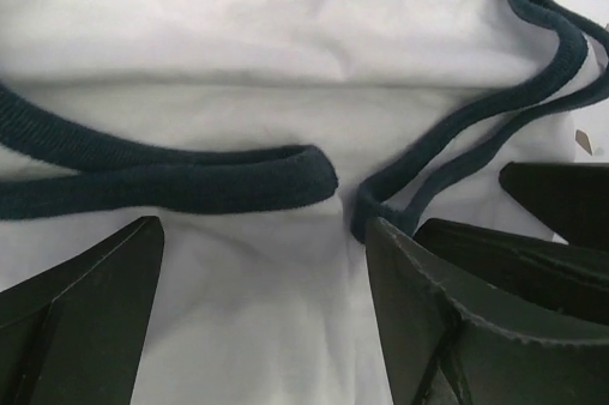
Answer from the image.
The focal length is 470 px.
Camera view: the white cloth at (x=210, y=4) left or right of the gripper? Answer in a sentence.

Horizontally, the white cloth is offset from the gripper to the left.

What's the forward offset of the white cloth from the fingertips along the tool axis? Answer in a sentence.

Along the tool axis, the white cloth sits beyond the tool tip by 6.7 centimeters.

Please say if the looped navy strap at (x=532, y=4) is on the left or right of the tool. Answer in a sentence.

The side of the gripper that the looped navy strap at (x=532, y=4) is on is the right.

